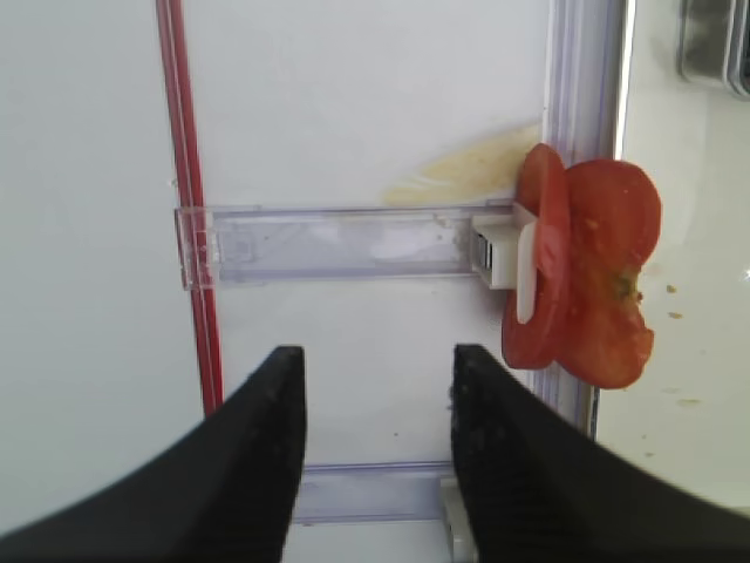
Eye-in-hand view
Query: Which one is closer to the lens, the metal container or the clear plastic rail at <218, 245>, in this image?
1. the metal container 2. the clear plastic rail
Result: 1
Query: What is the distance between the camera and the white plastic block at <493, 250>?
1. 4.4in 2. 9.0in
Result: 2
